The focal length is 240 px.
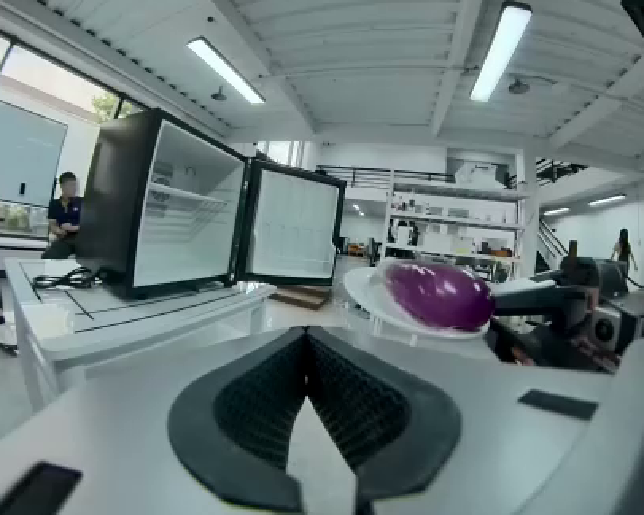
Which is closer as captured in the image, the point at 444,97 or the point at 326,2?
the point at 326,2

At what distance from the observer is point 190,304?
2.015ft

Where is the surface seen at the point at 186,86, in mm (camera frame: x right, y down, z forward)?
(-1997, -2478, 2644)

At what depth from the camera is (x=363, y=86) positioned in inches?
99.37

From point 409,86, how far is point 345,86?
80.3 centimetres

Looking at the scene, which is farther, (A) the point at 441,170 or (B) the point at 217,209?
(A) the point at 441,170

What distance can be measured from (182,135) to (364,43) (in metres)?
2.275

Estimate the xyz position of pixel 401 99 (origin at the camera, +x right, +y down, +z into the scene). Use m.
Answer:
(1.103, -2.045, 2.681)

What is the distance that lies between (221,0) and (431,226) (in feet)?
11.289

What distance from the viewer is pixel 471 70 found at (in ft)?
5.929

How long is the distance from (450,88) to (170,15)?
302.2cm

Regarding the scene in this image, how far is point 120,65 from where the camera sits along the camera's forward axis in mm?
1811

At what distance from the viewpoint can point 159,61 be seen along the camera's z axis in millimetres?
1994

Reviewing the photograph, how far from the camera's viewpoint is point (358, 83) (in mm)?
2460

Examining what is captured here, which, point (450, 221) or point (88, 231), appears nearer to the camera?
point (88, 231)

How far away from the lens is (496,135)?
2.970m

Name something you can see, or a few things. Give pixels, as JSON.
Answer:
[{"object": "eggplant", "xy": [436, 294]}]

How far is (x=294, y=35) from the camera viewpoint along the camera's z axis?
1719 millimetres
